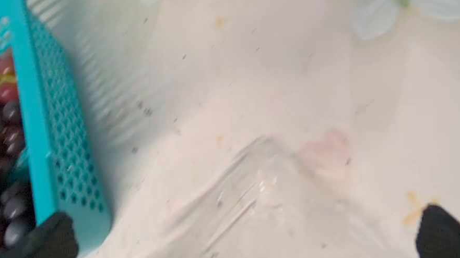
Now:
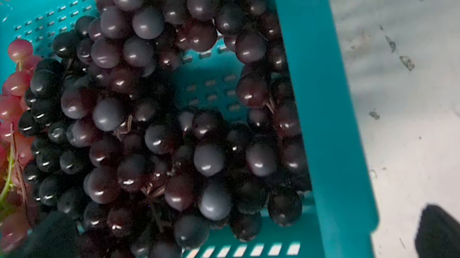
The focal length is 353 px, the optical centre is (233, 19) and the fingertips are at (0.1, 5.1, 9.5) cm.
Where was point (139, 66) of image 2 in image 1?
out of view
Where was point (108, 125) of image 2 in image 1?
out of view
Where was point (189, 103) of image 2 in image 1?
[9, 184]
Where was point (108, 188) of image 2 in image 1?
out of view
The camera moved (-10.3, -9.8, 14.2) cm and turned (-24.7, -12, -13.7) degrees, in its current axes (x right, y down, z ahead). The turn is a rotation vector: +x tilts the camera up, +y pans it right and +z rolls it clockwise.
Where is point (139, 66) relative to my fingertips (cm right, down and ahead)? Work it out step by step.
In image 1: out of view, so can't triangulate
Depth by eye ≈ 20.9 cm
Right of the camera ≈ -5.6 cm
Down from the camera ≈ 2.6 cm
Offset = (right, down, depth) − fingertips = (-5.6, 2.6, 20.9) − (0.1, 5.1, 9.5) = (-5.7, -2.5, 11.4) cm
Between the fingers? no
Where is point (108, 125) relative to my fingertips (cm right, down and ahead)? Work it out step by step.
In image 1: out of view, so can't triangulate
Depth by eye ≈ 20.2 cm
Right of the camera ≈ -7.1 cm
Down from the camera ≈ 5.7 cm
Offset = (right, down, depth) − fingertips = (-7.1, 5.7, 20.2) − (0.1, 5.1, 9.5) = (-7.2, 0.6, 10.7) cm
Between the fingers? no
